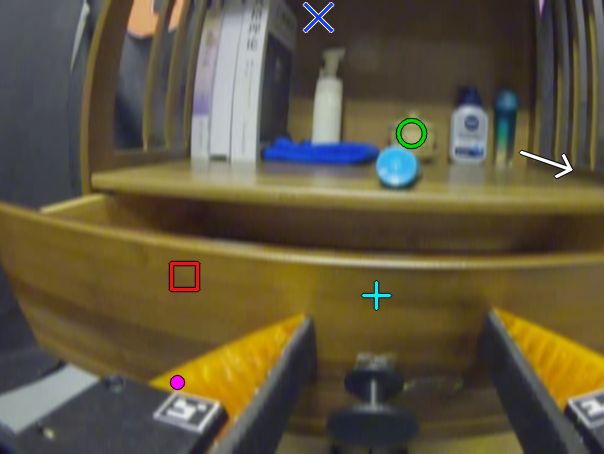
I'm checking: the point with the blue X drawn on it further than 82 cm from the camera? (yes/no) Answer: no
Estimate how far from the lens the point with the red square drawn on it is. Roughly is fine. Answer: 16 cm
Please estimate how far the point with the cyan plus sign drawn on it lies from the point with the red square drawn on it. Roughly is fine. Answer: 9 cm
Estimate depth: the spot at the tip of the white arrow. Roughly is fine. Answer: 37 cm
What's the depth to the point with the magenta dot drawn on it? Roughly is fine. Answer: 10 cm
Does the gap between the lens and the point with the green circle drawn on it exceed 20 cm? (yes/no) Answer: yes
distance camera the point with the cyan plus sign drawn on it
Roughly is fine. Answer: 15 cm
